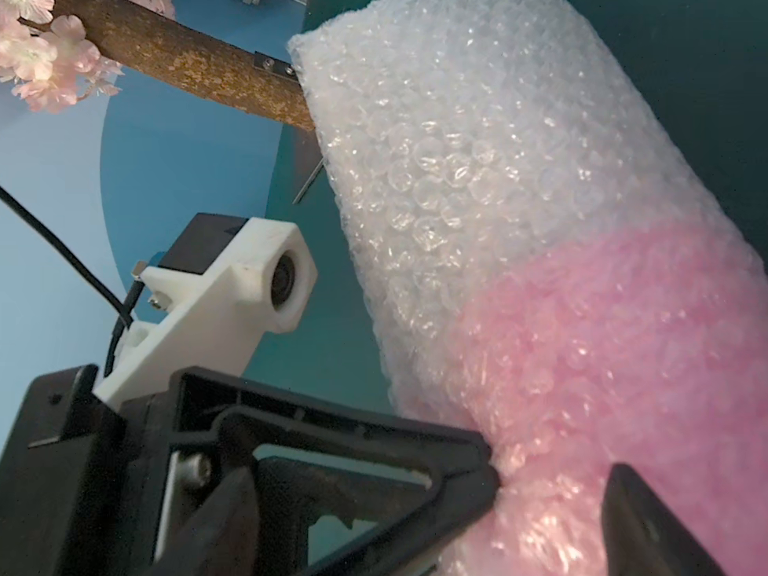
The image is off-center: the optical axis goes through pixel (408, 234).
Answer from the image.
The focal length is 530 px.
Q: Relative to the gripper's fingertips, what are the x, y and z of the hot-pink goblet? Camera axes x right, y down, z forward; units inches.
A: (1.7, -0.9, 0.8)
